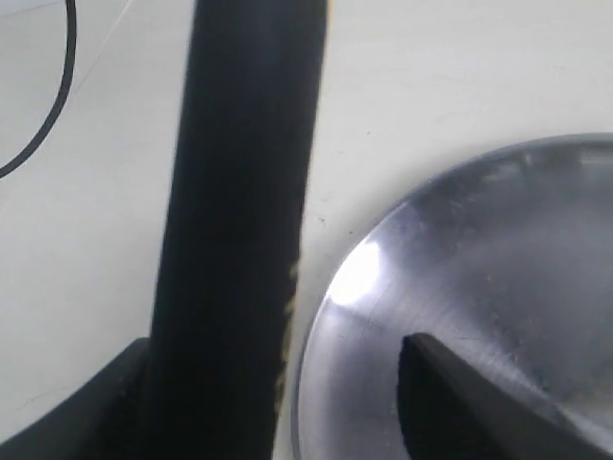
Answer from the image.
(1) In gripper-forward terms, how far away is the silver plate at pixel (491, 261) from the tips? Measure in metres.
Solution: 0.096
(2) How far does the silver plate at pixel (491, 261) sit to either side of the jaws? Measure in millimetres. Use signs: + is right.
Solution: +89
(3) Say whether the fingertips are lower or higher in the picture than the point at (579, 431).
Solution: higher
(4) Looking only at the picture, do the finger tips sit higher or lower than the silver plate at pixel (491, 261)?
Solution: lower
